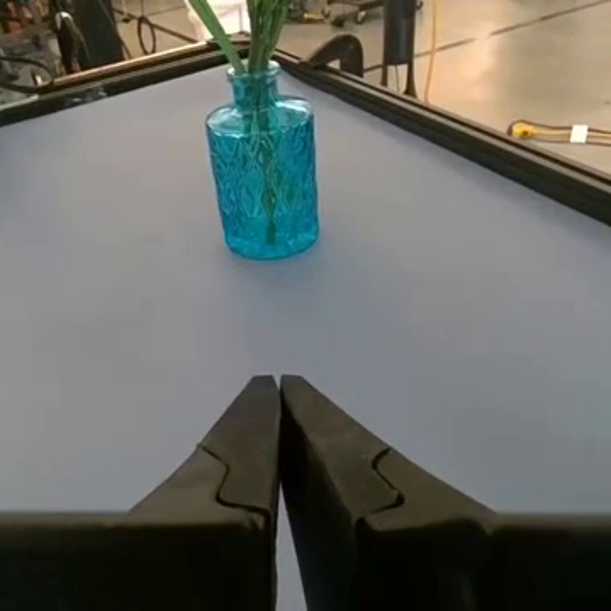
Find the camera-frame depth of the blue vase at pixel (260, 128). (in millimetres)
~316 millimetres.
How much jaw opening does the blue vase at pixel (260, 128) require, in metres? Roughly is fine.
~0.06 metres.
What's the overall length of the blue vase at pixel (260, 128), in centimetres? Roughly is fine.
~11 centimetres.
